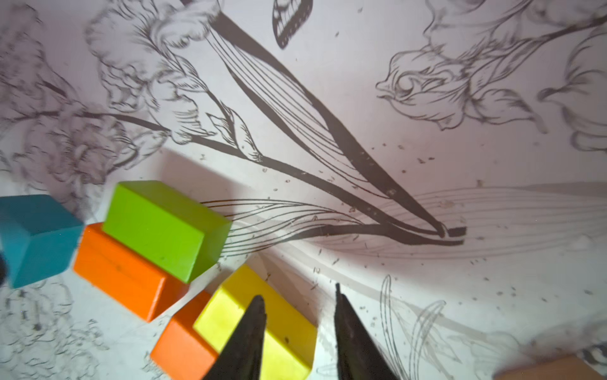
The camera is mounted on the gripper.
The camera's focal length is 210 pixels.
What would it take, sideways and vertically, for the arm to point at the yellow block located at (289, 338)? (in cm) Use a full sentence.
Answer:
To point right at the yellow block located at (289, 338), I need to shift 0.5cm left and 2.9cm down.
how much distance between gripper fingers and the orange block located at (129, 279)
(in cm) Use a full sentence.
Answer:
The orange block located at (129, 279) sits 9.9cm from the gripper's fingertips.
